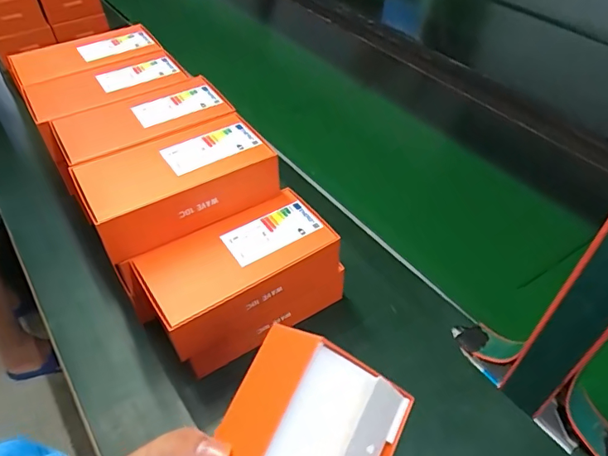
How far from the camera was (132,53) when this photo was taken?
0.650m

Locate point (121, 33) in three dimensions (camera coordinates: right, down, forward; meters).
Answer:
(-0.276, -0.293, 0.711)

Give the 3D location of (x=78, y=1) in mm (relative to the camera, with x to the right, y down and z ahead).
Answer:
(-410, -412, 855)

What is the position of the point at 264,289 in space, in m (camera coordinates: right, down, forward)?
(-0.038, 0.059, 0.452)

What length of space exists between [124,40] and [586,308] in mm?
668

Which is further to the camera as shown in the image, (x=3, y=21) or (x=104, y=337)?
(x=3, y=21)

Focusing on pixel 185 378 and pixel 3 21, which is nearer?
pixel 185 378

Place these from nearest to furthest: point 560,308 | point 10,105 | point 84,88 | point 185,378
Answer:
point 560,308
point 185,378
point 84,88
point 10,105

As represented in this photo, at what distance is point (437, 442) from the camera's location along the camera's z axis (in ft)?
1.492

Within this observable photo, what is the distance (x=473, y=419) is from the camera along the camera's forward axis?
0.472 m

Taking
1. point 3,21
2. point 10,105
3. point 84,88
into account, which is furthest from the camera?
point 10,105

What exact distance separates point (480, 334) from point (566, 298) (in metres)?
0.173

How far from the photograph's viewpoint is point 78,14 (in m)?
0.885

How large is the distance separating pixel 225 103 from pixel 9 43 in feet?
1.877

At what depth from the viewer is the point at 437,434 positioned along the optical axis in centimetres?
46.0

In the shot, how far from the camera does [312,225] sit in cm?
49.7

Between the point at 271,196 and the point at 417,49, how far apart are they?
0.630 meters

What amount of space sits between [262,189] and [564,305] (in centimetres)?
30.4

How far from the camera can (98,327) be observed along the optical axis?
531 millimetres

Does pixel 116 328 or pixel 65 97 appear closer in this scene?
pixel 116 328

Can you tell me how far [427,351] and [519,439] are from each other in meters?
0.117

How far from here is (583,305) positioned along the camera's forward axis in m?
0.357

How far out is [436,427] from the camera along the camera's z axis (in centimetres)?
46.3
